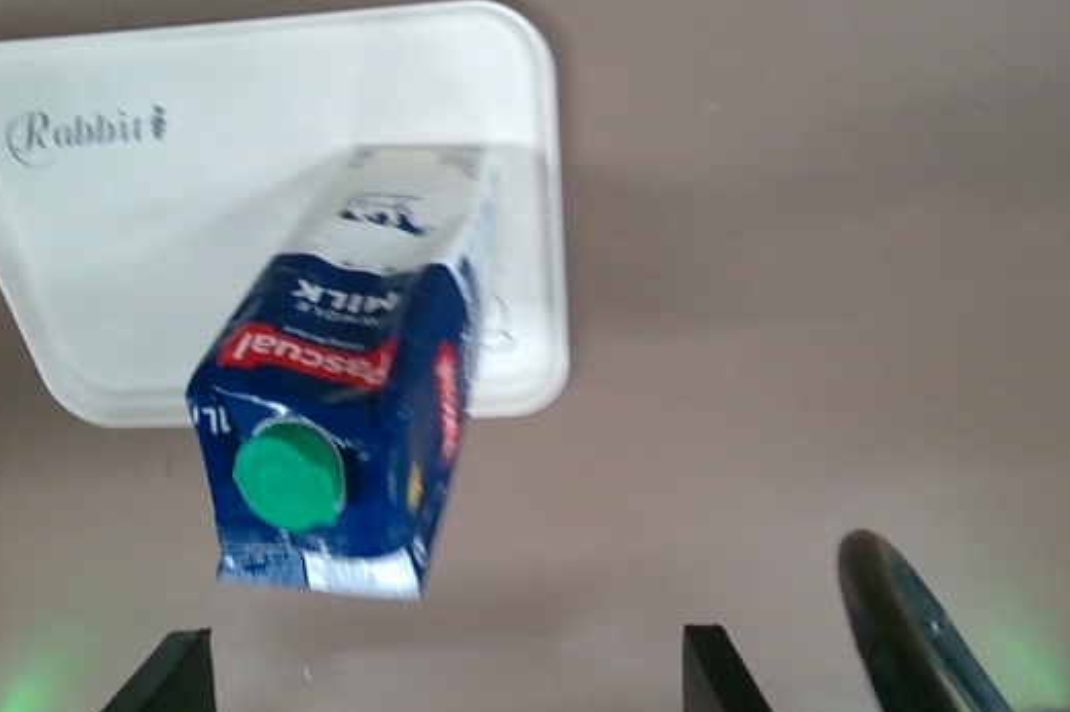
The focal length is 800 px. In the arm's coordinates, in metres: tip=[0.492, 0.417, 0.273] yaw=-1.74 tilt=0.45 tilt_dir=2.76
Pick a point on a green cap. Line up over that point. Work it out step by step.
Green cap: at (287, 474)
Where the gripper would land: (525, 188)
Offset right in the picture ≈ -0.057 m
Offset up in the picture ≈ -0.016 m
Picture right, in the arm's axes = (cos(yaw), sin(yaw)) = (cos(-1.74), sin(-1.74)) = (-0.168, -0.986)
Picture up, in the arm's axes = (-sin(yaw), cos(yaw)) = (0.986, -0.168)
Move = offset right × picture right + offset up × picture up = -0.057 × (-0.168, -0.986) + (-0.016) × (0.986, -0.168) = (-0.006, 0.059) m
New position = tip + move = (0.492, 0.417) + (-0.006, 0.059) = (0.486, 0.476) m
Length of the move = √((-0.006)² + 0.059²) = 0.059 m
Lined up before moving (within 0.02 m)? 0.059 ≥ 0.02, so no
